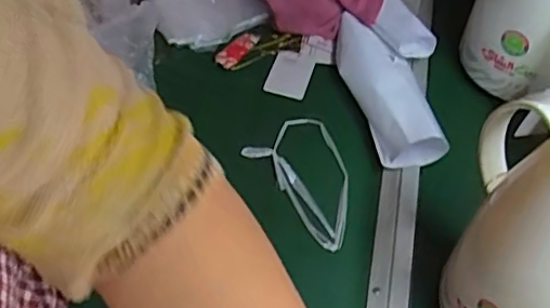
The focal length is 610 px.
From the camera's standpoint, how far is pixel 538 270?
434 millimetres

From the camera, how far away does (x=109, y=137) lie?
0.297 metres

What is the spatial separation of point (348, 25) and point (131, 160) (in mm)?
529

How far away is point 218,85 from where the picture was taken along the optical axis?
0.770 metres

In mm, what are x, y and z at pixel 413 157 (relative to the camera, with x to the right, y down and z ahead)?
(152, 4, 663)

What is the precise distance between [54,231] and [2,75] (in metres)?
0.094

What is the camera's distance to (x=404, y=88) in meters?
0.703

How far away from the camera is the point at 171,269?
31.0 centimetres

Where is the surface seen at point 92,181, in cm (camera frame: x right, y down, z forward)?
(-8.6, 1.3, 29.2)

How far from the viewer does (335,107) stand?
0.719 m

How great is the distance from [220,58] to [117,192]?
1.616 ft

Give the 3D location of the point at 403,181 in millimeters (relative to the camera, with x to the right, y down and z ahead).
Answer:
(145, 30, 675)

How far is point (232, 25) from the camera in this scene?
0.796 metres

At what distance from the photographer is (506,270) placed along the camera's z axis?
47.2cm

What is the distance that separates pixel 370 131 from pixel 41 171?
18.72 inches

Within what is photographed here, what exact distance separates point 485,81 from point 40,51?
0.595 meters

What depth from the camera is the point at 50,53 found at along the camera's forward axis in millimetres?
261

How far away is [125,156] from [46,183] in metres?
0.044
